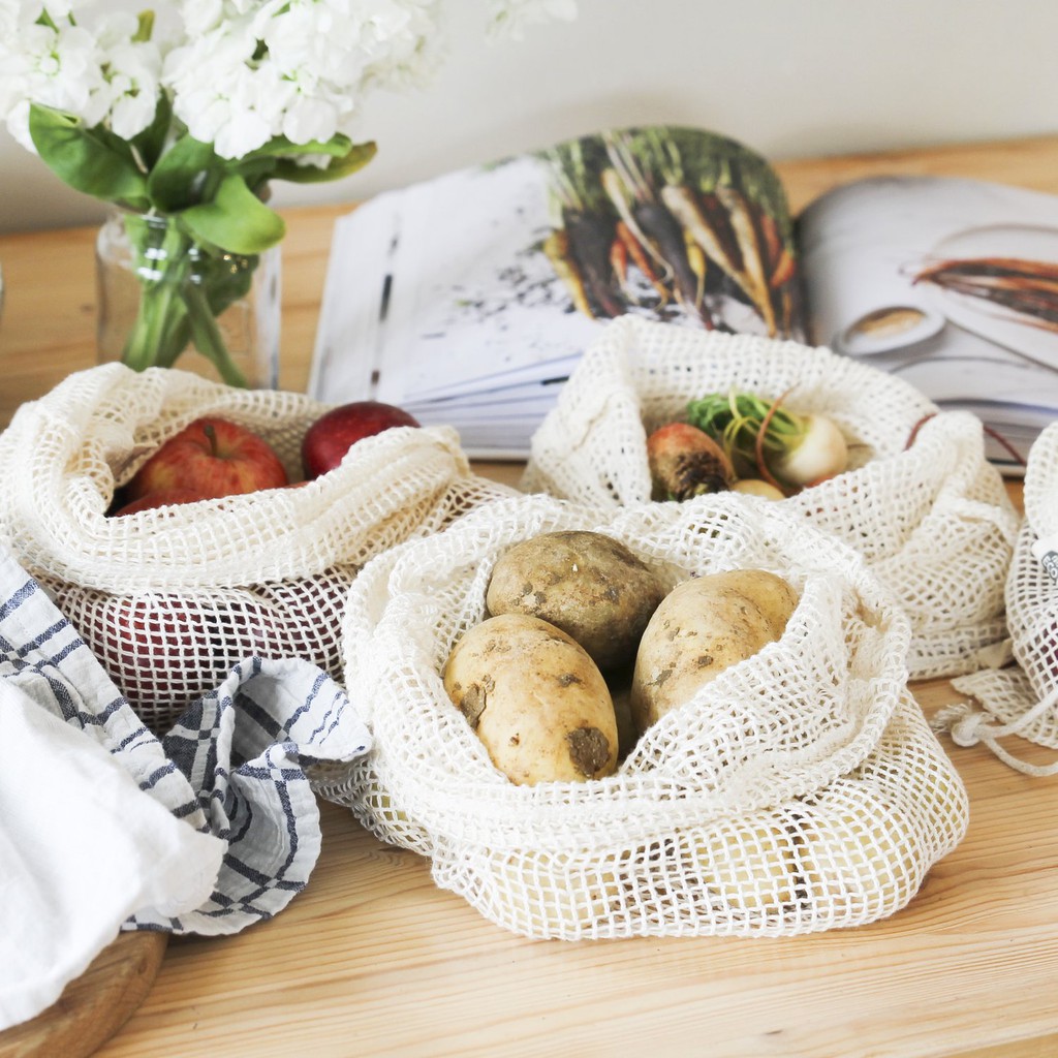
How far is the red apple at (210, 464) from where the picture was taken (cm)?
95.7cm
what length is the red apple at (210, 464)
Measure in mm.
71mm
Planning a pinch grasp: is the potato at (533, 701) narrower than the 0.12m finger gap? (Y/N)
Y
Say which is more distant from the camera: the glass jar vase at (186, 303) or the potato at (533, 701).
the glass jar vase
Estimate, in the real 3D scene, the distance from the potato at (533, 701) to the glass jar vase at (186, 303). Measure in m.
0.382m
